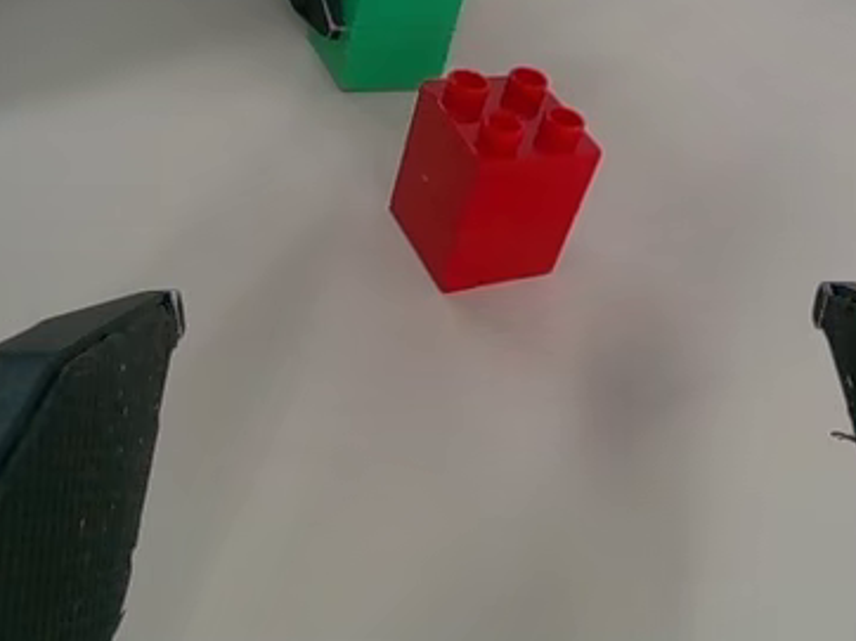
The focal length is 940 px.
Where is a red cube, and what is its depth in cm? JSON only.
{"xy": [500, 159], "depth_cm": 19.1}
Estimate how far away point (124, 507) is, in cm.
8.5
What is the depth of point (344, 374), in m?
0.18
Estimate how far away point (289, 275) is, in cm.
20.1
